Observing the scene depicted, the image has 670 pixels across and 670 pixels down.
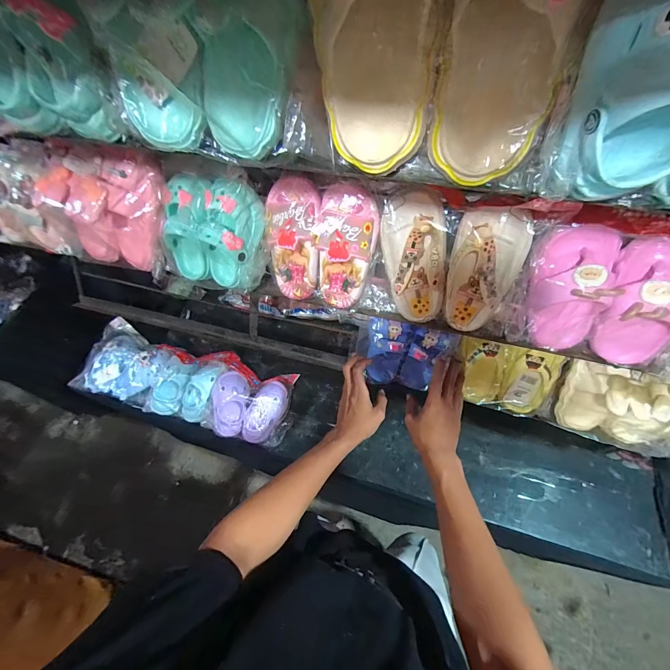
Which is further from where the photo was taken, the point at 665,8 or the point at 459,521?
the point at 459,521

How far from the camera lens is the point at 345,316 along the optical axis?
0.93 m

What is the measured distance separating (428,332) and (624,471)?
0.61 meters

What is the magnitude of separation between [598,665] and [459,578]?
128.4cm

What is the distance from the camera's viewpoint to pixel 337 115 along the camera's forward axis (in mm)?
257

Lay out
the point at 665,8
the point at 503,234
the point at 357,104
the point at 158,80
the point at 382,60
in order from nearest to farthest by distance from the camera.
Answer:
the point at 665,8
the point at 382,60
the point at 357,104
the point at 158,80
the point at 503,234

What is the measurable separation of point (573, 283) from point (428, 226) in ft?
0.60

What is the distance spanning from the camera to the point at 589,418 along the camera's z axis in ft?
1.88

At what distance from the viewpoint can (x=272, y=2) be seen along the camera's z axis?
228 millimetres

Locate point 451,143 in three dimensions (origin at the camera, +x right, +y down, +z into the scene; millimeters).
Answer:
(96, -158, 254)

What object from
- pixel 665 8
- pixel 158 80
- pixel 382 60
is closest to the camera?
pixel 665 8

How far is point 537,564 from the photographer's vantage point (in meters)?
1.15

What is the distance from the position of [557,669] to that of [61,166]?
1.90 meters

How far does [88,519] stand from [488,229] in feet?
6.17

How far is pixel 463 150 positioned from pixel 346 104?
103 mm

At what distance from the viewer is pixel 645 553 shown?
0.64 meters

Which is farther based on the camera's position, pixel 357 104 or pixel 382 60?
pixel 357 104

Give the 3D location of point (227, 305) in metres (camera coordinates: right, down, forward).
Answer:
(-0.358, -0.097, 1.024)

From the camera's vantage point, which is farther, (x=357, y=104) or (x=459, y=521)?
(x=459, y=521)

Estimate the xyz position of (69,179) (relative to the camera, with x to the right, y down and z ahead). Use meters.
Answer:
(-0.410, -0.240, 0.473)

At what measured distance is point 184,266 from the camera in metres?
0.53

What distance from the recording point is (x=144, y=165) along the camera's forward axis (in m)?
0.45

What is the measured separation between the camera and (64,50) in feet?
0.90
